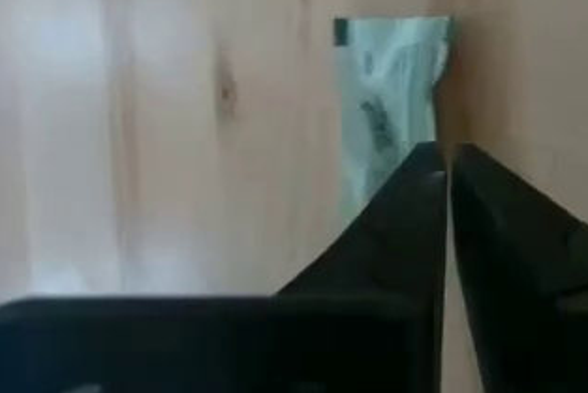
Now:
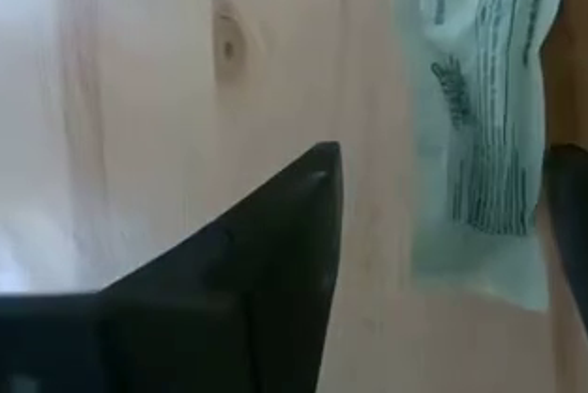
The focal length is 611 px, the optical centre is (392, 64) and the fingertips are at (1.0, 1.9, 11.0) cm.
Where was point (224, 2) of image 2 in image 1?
[222, 58]
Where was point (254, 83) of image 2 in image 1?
[243, 120]
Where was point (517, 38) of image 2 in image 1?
[418, 81]
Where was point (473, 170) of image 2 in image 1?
[388, 179]
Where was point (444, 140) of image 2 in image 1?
[366, 159]
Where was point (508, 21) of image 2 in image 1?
[411, 68]
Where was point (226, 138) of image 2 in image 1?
[223, 165]
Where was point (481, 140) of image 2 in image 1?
[394, 157]
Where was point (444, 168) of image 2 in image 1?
[364, 179]
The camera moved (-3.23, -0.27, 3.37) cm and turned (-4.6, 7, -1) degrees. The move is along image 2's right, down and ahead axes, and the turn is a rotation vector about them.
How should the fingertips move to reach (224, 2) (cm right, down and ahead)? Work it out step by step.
Match in image 1: (222, 58)
Lens distortion: small
Corrected for the turn = (222, 58) rotated by (4.6, -7, 1) degrees = (138, 4)
Shift in x = 138 - 224 = -86 px
Pixels from centre = 138 - 392 = -254 px
Depth = (focal length · move right - pixels from centre · move ahead) / shift = (611 · (-3.23) - (-254) · 3.37) / (-86) = (-1973.53 - (-855.98)) / (-86) = -1117.55 / (-86) = 13.0 cm
Right of the camera = (x - centre x) · depth / focal length = (224 - 392) · 13.0 / 611 = -3.6 cm
Down from the camera = (y - centre y) · depth / focal length = (2 - 64) · 13.0 / 611 = -1.3 cm
Offset = (right, down, depth) - fingertips = (-3.6, -1.3, 13.0) - (1.0, 1.9, 11.0) = (-4.6, -3.2, 2.0) cm
Would closing now pinch that exact spot? no
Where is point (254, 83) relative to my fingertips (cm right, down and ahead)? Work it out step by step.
Match in image 1: (243, 120)
Lens distortion: small
Corrected for the turn = (243, 120) rotated by (4.6, -7, 1) degrees = (161, 69)
Shift in x = 161 - 254 = -93 px
Pixels from centre = 161 - 392 = -231 px
Depth = (focal length · move right - pixels from centre · move ahead) / shift = (611 · (-3.23) - (-231) · 3.37) / (-93) = (-1973.53 - (-778.47)) / (-93) = -1195.06 / (-93) = 12.9 cm
Right of the camera = (x - centre x) · depth / focal length = (254 - 392) · 12.9 / 611 = -2.9 cm
Down from the camera = (y - centre y) · depth / focal length = (83 - 64) · 12.9 / 611 = 0.4 cm
Offset = (right, down, depth) - fingertips = (-2.9, 0.4, 12.9) - (1.0, 1.9, 11.0) = (-3.9, -1.5, 1.9) cm
Would closing now pinch that exact spot? no
